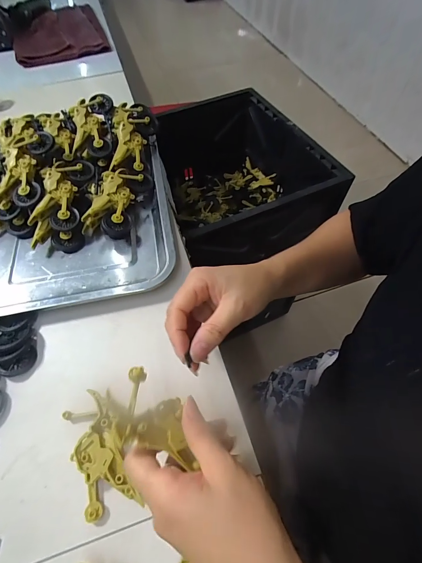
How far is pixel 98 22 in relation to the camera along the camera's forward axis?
0.846 m

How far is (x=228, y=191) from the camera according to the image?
826mm

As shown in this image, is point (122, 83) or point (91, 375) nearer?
point (91, 375)

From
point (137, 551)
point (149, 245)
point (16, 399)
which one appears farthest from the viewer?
point (149, 245)

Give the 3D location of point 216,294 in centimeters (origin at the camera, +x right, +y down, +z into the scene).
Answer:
(0.4, 1.1, 23.6)

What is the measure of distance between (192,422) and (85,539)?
0.140 meters

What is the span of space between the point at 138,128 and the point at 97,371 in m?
0.372

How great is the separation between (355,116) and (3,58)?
6.377 ft

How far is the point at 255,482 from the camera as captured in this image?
0.564 ft

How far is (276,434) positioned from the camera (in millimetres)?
423

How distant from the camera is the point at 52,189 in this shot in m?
0.376

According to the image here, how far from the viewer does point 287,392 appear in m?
0.450

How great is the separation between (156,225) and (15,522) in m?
0.331

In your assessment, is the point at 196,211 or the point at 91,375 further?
the point at 196,211

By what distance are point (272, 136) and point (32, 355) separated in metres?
0.755

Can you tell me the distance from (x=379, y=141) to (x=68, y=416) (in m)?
2.200

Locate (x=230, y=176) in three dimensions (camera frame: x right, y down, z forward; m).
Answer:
(0.061, -0.327, 0.879)

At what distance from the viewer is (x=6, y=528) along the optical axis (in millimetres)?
232

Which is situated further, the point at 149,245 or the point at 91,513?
the point at 149,245

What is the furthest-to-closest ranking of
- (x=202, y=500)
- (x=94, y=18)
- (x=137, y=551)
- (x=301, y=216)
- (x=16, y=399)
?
(x=94, y=18) → (x=301, y=216) → (x=16, y=399) → (x=137, y=551) → (x=202, y=500)

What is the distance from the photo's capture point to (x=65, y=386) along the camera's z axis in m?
0.290

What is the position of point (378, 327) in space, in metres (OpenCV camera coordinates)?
(0.237, 0.064, 0.398)

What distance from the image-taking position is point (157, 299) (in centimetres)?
33.7
